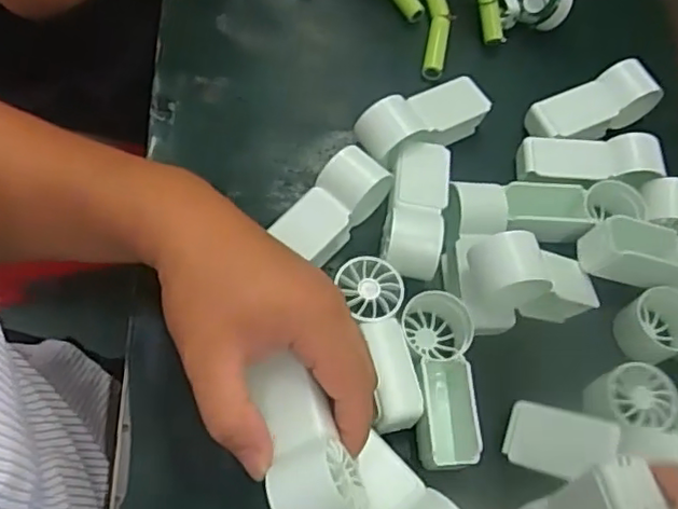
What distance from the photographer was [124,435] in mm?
352

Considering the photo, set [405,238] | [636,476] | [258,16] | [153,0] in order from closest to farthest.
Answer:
1. [636,476]
2. [405,238]
3. [258,16]
4. [153,0]

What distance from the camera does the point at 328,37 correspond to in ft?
1.62

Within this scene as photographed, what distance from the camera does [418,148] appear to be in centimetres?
42.7

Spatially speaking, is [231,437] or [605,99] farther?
[605,99]

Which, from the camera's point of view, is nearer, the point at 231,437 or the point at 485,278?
the point at 231,437

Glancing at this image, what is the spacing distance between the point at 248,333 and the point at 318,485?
7.1cm

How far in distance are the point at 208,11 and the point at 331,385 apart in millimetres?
311

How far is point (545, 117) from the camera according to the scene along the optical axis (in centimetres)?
46.0

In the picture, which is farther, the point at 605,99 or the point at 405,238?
the point at 605,99

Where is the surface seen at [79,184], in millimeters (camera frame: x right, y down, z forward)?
(-126, -34, 321)

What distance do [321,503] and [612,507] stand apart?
120mm

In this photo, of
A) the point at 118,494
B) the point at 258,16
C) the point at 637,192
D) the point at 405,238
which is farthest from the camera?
the point at 258,16

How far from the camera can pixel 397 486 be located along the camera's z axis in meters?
0.33

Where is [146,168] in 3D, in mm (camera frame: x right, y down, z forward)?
(-97, -43, 333)

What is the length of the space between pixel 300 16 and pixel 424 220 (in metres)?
0.20

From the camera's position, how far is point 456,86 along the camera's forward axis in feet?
1.48

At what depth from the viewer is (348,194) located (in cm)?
38.6

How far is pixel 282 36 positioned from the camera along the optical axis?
1.566 ft

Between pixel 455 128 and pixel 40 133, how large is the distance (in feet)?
0.83

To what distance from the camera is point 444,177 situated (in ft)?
1.43

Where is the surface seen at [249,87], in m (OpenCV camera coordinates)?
(-0.062, -0.115, 0.461)

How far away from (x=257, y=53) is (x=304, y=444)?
290 mm
